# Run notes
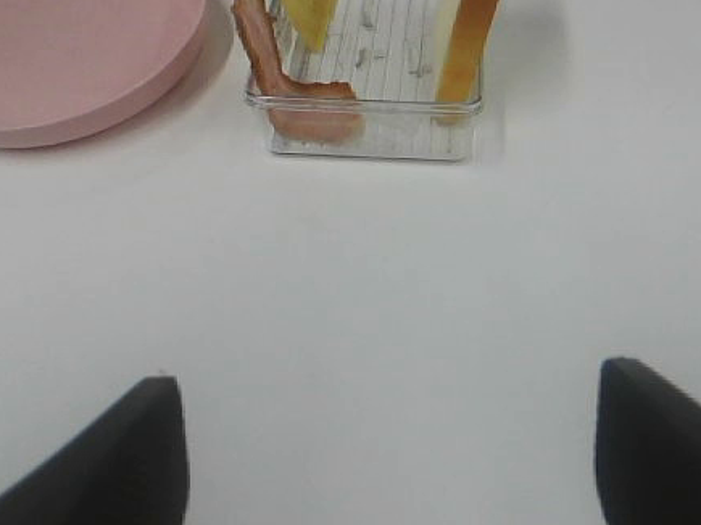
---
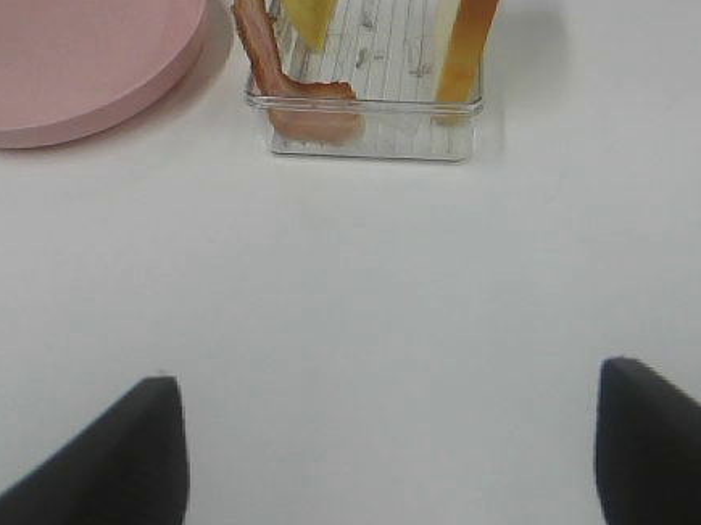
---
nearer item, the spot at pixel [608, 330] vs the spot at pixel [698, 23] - the spot at pixel [608, 330]
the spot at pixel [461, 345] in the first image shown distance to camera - 39.7 centimeters
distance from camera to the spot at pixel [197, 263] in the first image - 43.5 centimeters
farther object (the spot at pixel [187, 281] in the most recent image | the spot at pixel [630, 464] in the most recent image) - the spot at pixel [187, 281] in the most recent image
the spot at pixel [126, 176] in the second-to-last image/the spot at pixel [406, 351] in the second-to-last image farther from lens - the spot at pixel [126, 176] in the second-to-last image
